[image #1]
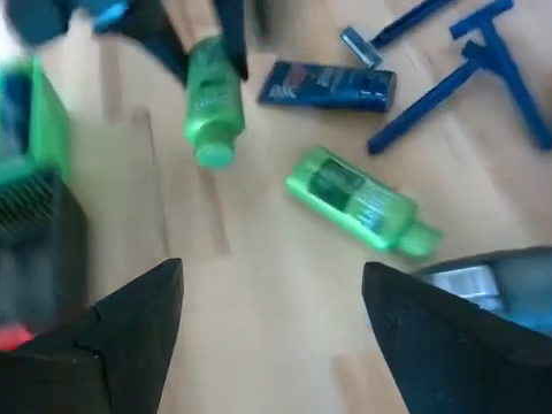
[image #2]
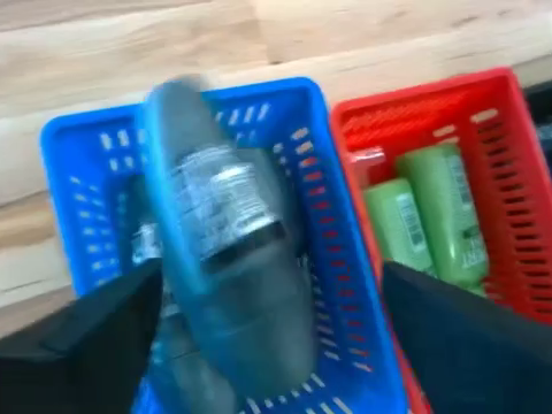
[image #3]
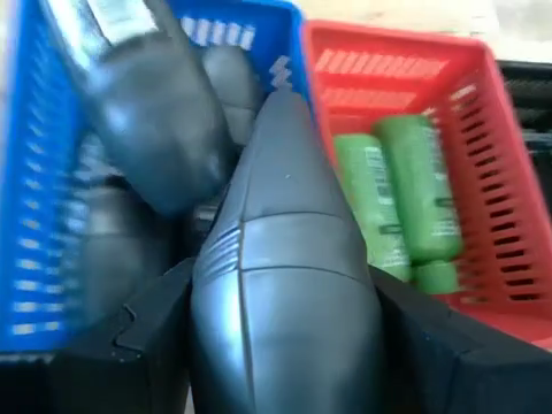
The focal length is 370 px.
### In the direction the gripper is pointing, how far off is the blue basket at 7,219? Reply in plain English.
The blue basket at 7,219 lies ahead of the gripper tips, along the gripper axis, by 1.6 centimeters.

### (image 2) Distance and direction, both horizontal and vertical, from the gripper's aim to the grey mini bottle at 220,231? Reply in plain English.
Lining up the fingers on the grey mini bottle at 220,231 means moving them 1.7 centimeters left and 0.4 centimeters up.

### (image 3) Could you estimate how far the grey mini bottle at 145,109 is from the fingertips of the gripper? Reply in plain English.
The separation between the fingertips and the grey mini bottle at 145,109 measures 6.3 centimeters.

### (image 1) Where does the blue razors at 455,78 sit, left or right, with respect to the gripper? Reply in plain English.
With respect to the fingers, the blue razors at 455,78 is located on the right.

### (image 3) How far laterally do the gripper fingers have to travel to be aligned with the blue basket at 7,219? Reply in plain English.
In the left-right direction, the blue basket at 7,219 is displaced from the claw by 8.6 centimeters left.

